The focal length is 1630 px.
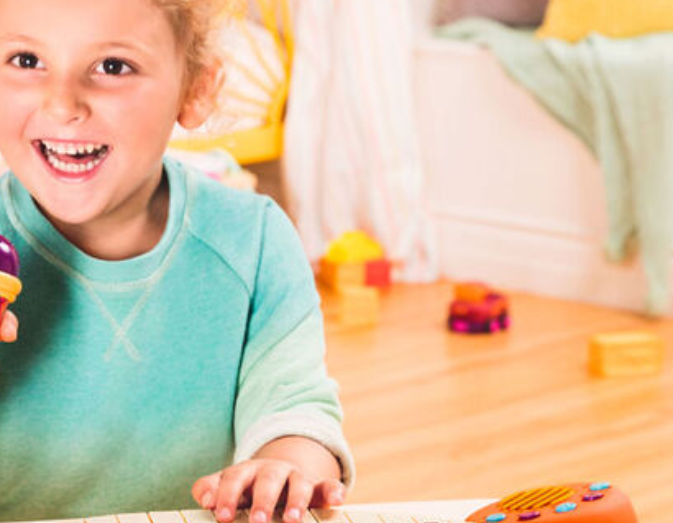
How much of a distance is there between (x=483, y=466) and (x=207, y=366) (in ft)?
4.02

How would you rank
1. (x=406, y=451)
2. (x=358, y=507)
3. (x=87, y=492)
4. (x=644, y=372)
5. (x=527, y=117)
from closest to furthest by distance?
(x=358, y=507) → (x=87, y=492) → (x=406, y=451) → (x=644, y=372) → (x=527, y=117)

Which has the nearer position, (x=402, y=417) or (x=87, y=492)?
(x=87, y=492)

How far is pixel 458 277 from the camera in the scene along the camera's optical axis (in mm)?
3503

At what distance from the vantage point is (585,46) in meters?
3.20

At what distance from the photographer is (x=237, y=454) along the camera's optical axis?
1036mm

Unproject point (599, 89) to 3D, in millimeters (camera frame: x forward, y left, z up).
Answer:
(3148, -499, 327)

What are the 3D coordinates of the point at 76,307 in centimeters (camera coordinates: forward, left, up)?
(104, 17, -3)

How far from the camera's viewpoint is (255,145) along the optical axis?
3449 mm

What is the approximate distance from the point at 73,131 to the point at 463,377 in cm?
181

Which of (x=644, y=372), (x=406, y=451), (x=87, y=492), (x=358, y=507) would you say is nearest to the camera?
(x=358, y=507)

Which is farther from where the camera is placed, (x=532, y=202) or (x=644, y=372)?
(x=532, y=202)

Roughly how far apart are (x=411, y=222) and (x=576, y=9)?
555 millimetres

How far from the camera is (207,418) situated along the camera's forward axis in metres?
1.08

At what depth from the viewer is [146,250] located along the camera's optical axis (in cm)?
111

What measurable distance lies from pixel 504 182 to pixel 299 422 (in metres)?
2.46

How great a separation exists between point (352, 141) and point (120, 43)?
249 cm

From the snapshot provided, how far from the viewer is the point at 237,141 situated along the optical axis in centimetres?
337

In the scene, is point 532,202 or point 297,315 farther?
point 532,202

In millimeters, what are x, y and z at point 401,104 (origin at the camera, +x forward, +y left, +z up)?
(3466, -136, 332)

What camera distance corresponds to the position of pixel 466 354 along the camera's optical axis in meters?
2.87

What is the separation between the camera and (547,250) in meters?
3.37

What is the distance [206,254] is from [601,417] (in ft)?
5.01
